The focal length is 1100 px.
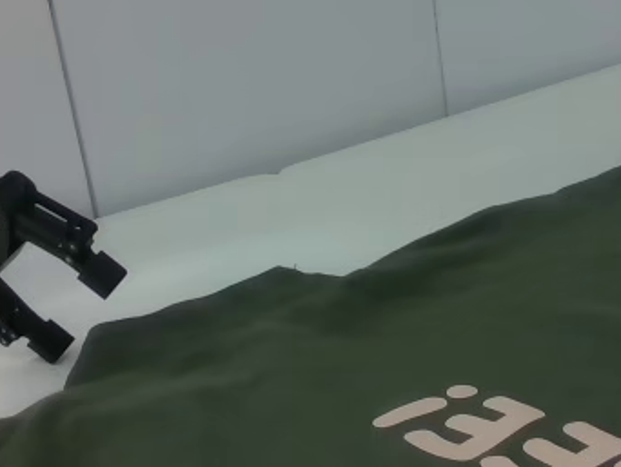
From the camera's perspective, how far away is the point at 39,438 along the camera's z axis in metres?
0.467

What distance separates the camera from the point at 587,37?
114.8cm

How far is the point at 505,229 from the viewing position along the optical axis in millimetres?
678

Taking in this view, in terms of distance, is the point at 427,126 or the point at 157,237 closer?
the point at 157,237

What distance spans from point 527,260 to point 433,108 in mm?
468

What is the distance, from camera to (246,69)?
3.132ft

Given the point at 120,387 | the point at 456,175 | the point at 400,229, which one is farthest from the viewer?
the point at 456,175

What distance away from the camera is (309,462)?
429 mm

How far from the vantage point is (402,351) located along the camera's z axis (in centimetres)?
52.0

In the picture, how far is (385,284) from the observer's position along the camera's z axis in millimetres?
603

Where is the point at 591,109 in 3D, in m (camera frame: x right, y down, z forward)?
(0.255, -0.112, 0.992)

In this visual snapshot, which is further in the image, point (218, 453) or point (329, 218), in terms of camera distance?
point (329, 218)

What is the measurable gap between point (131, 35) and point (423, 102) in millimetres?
306

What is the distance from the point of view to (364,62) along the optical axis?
3.342 feet

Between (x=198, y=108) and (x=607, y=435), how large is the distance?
23.14 inches

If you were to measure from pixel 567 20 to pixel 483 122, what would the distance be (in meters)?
0.191

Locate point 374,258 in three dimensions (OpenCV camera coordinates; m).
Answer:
(0.040, 0.016, 0.675)

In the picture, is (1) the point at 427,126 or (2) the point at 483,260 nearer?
(2) the point at 483,260

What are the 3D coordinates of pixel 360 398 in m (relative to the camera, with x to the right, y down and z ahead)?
(0.022, 0.072, 0.478)

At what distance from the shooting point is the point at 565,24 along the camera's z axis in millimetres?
1131

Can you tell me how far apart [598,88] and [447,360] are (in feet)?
2.144

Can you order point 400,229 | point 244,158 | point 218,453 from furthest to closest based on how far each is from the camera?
point 244,158
point 400,229
point 218,453

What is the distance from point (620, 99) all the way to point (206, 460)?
0.703m
